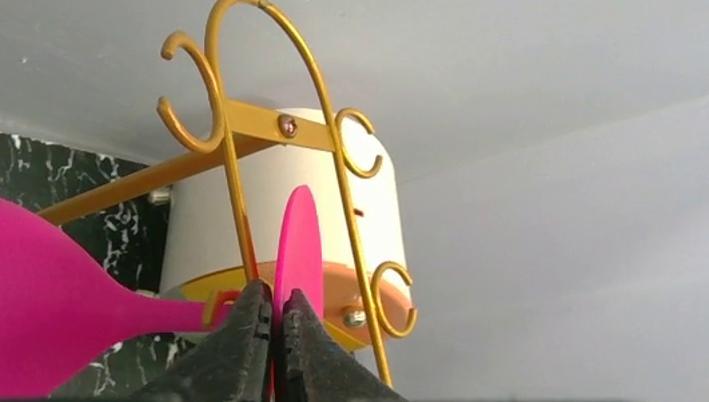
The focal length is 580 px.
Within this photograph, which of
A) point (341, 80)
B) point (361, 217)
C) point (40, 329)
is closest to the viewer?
point (40, 329)

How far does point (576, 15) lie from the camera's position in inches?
22.00

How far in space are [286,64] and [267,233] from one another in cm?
15.8

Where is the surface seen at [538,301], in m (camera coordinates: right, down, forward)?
(0.285, 0.158, 0.938)

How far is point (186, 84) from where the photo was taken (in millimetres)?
505

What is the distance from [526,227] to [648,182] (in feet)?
0.59

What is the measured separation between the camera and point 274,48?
1.611 feet

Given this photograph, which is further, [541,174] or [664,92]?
[541,174]

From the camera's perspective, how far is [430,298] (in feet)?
3.30

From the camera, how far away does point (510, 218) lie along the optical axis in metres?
0.97

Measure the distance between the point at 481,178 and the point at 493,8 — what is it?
50.3cm

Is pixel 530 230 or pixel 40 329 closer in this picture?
pixel 40 329

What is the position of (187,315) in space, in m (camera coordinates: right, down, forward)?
(-0.048, 0.033, 0.159)

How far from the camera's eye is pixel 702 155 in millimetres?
868

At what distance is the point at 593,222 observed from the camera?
3.011 feet

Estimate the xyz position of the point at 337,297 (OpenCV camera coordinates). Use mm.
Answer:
(-17, 85, 507)

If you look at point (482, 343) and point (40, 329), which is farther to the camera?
point (482, 343)

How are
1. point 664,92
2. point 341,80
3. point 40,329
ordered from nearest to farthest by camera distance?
1. point 40,329
2. point 341,80
3. point 664,92

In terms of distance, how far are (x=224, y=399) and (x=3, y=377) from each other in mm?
109

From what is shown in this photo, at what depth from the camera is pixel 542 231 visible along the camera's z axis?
0.95 m

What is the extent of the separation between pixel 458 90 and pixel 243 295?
1.942 ft

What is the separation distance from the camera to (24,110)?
47.1 cm

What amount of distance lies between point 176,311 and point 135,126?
0.44m
